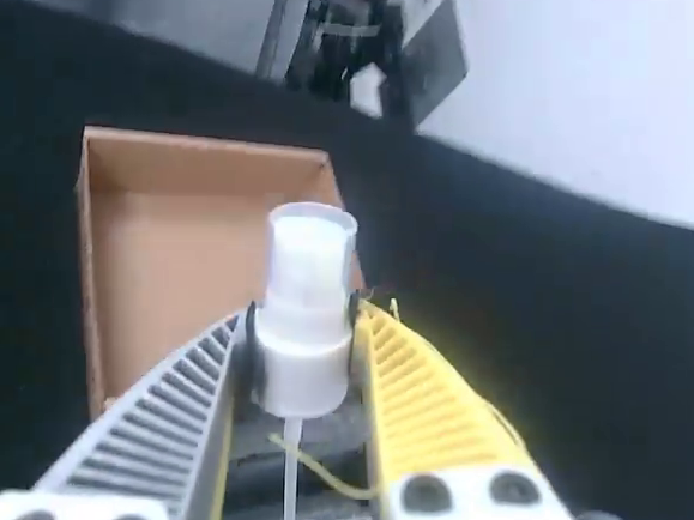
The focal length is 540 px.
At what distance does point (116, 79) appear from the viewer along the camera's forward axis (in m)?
0.411

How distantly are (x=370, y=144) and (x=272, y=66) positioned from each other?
0.191 metres

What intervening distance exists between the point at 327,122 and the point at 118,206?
0.203 m

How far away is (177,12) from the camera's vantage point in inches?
20.88

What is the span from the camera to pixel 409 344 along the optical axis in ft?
0.386

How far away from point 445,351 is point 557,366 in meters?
0.115

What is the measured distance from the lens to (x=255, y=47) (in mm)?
579

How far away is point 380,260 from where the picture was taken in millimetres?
435

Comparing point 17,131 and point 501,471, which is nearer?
point 501,471

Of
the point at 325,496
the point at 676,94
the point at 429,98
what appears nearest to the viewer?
the point at 325,496

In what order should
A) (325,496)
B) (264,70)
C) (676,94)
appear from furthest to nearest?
(676,94) → (264,70) → (325,496)

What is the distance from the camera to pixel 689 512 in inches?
18.12

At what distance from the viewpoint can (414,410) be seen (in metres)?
0.098

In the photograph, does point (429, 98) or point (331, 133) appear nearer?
point (331, 133)

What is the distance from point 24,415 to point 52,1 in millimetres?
392

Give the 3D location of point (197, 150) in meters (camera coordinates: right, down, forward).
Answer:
(-0.104, -0.076, 0.375)

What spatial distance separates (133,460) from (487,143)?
3.510 feet

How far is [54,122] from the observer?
14.40 inches

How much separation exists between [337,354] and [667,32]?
0.888 metres

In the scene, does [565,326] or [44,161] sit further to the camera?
[565,326]

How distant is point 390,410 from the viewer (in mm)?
100

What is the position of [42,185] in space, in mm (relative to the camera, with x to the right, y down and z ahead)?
(-193, -47, 339)

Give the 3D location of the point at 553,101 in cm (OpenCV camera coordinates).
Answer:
(35.9, -27.7, 96.0)
